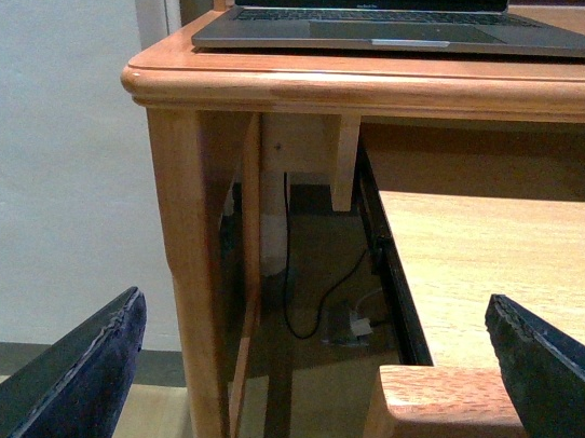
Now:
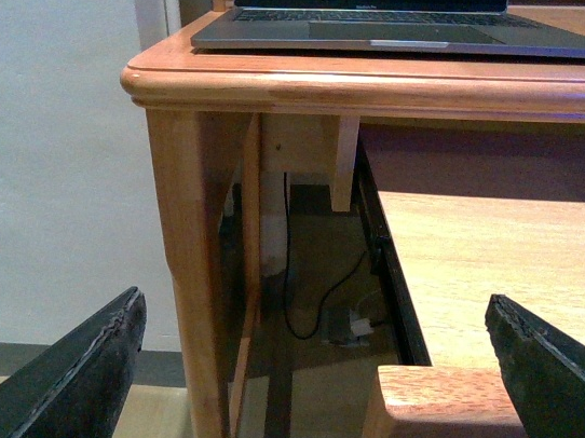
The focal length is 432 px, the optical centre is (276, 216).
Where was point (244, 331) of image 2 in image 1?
[244, 331]
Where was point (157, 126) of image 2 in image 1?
[157, 125]
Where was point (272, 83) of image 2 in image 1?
[273, 82]
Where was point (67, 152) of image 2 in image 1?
[67, 151]
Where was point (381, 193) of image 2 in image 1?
[382, 193]
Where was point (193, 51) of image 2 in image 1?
[194, 50]
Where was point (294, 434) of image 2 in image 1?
[293, 433]
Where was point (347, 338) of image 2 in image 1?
[347, 338]
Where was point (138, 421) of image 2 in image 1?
[138, 420]
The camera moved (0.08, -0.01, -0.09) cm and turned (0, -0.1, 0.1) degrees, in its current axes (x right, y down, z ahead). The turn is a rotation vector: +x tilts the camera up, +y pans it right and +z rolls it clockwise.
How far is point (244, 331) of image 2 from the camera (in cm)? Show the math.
Match in image 1: (244, 331)
Lens distortion: small
Without the rotation = (244, 331) rotated by (0, 0.1, -0.1) degrees = (245, 331)
Shift in x = 245 - 244 = 1 px, too small to triangulate
Estimated depth ≈ 90.0 cm
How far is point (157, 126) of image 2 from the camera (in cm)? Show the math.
Match in image 1: (157, 125)
Lens distortion: small
Without the rotation = (157, 125) rotated by (0, 0.1, -0.1) degrees = (158, 125)
Shift in x = 158 - 157 = 1 px, too small to triangulate
Estimated depth ≈ 30.2 cm
